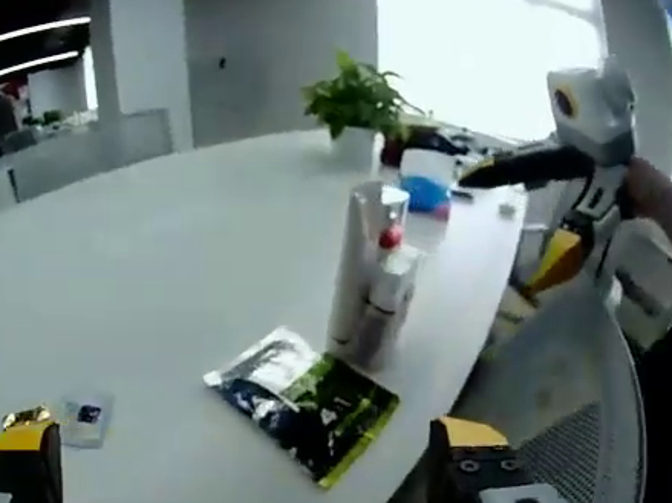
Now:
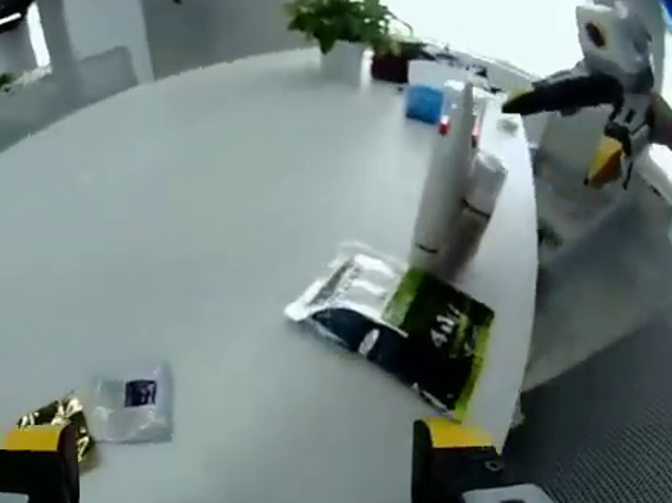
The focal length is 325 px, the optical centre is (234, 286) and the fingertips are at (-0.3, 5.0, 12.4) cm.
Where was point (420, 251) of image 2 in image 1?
[332, 341]
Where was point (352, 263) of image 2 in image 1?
[275, 345]
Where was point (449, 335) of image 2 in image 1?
[340, 414]
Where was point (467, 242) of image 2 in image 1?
[376, 336]
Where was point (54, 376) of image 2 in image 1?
[30, 387]
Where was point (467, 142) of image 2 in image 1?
[364, 246]
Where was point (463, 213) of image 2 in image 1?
[367, 309]
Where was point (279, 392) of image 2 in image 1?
[182, 435]
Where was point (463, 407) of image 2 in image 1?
[334, 478]
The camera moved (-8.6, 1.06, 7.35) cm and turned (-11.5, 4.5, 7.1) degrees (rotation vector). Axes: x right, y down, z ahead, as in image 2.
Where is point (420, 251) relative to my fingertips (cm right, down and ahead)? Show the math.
Match in image 1: (332, 341)
Lens distortion: too large to triangulate
Depth ≈ 24.9 cm
Right of the camera ≈ 16.2 cm
Down from the camera ≈ -3.1 cm
From the fingertips = (right, down, depth) − fingertips = (16.2, -3.1, 24.9) − (-0.3, 5.0, 12.4) = (16.5, -8.1, 12.5) cm
Would closing now pinch that exact spot? no
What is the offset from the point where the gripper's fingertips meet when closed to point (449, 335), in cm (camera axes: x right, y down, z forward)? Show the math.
Match in image 1: (340, 414)
Lens distortion: too large to triangulate
Depth ≈ 21.7 cm
Right of the camera ≈ 17.2 cm
Down from the camera ≈ 3.9 cm
From the fingertips = (right, down, depth) − fingertips = (17.2, 3.9, 21.7) − (-0.3, 5.0, 12.4) = (17.5, -1.1, 9.3) cm
Would closing now pinch that exact spot? no
